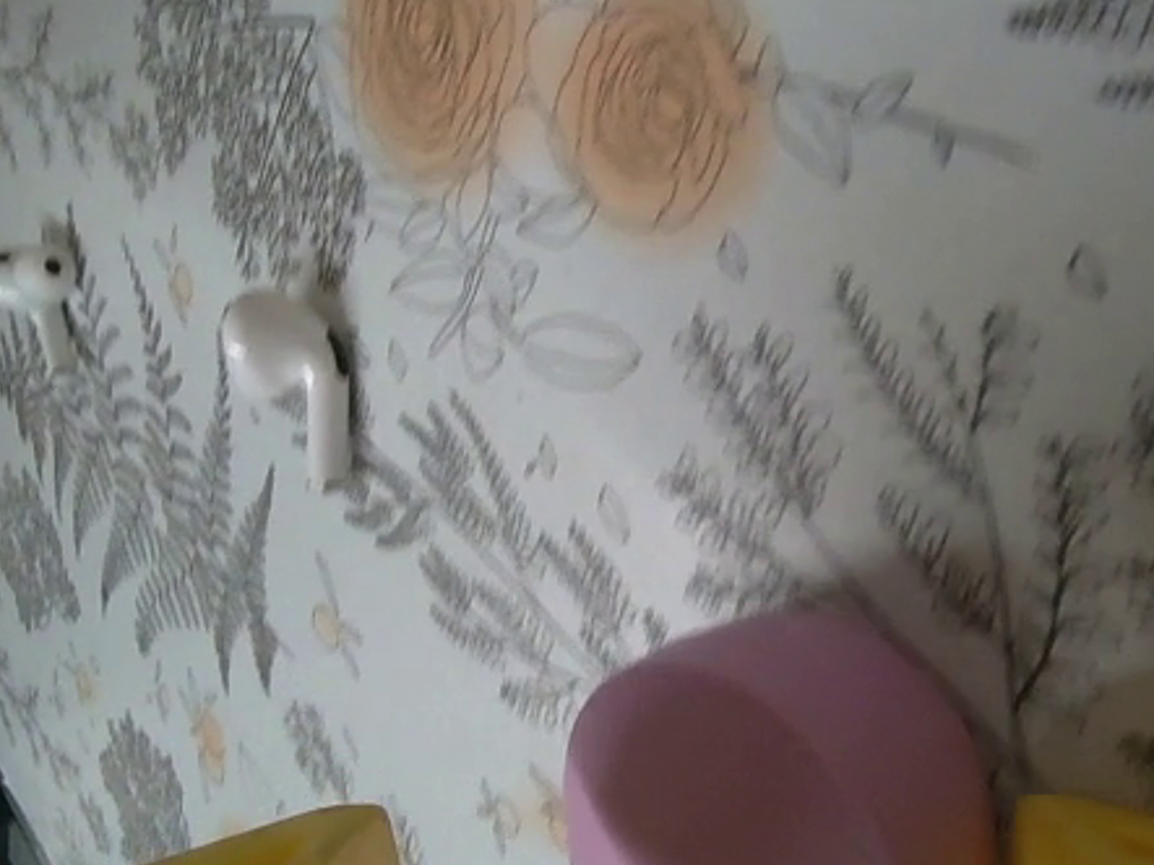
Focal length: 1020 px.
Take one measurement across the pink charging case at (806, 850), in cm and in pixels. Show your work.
True size ≈ 4.1 cm
Edge pixels: (571, 860), (996, 842)
Size in pixels = sqrt((996 - 571)^2 + (860 - 842)^2) = 425 px
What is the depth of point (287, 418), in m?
0.18
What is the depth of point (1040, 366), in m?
0.09
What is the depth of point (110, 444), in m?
0.24
